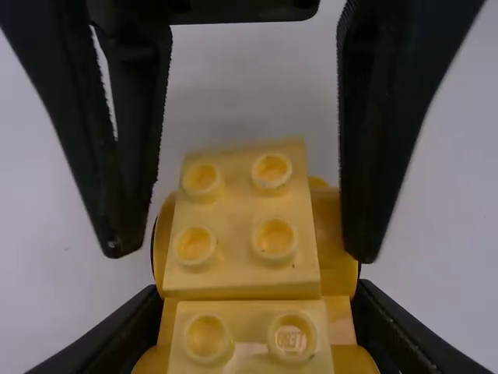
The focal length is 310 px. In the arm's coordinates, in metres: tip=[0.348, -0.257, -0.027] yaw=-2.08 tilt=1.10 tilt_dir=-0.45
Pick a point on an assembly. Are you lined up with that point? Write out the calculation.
Assembly: at (245, 221)
Where the gripper would land if it went straight down: (257, 300)
Gap right in the picture ≈ 0.001 m
Gap up in the picture ≈ 0.006 m
Picture right, in the arm's axes = (cos(yaw), sin(yaw)) = (cos(-2.08), sin(-2.08)) = (-0.487, -0.873)
Picture up, in the arm's axes = (-sin(yaw), cos(yaw)) = (0.873, -0.487)
Move = gap right · picture right + gap up · picture up = 0.001 · (-0.487, -0.873) + 0.006 · (0.873, -0.487) = (0.005, -0.004) m
Goal = tip + move = (0.348, -0.257) + (0.005, -0.004) = (0.353, -0.261) m
Length of the move = √(0.005² + (-0.004)²) = 0.006 m
Lined up (within 0.02 m)? 0.006 < 0.02, so yes
